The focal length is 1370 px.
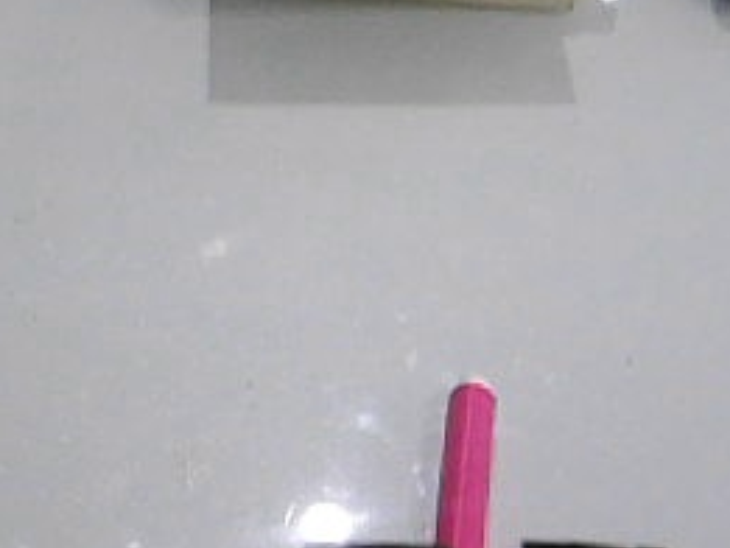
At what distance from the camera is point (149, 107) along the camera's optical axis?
54.9 cm

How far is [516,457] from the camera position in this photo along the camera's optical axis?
43.9 centimetres

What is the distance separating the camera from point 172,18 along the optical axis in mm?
585

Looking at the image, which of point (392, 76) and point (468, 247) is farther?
point (392, 76)

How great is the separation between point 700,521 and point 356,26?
0.871 ft

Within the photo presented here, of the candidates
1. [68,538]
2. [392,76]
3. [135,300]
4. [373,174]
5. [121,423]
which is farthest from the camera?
[392,76]

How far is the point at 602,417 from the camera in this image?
0.448 meters

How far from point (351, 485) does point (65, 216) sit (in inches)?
6.16

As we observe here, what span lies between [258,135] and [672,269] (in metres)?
0.168

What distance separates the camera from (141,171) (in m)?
0.526

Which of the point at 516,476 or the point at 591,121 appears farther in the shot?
the point at 591,121

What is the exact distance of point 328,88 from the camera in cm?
55.7

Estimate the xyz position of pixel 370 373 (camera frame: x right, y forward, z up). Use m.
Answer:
(0.002, 0.462, -0.033)

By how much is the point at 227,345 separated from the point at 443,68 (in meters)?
0.164

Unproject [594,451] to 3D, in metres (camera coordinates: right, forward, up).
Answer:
(0.075, 0.440, -0.058)

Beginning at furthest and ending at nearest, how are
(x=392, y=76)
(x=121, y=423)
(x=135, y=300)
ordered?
(x=392, y=76), (x=135, y=300), (x=121, y=423)

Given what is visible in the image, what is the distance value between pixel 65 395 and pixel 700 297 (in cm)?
22.1

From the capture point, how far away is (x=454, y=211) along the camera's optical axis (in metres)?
0.512

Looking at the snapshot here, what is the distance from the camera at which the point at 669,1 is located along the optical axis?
59.3 centimetres

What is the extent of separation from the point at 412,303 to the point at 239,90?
12.9 cm

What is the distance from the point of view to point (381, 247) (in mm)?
499

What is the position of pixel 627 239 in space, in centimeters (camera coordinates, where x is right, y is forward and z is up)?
(9.7, 50.2, 1.3)

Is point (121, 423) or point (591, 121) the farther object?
point (591, 121)
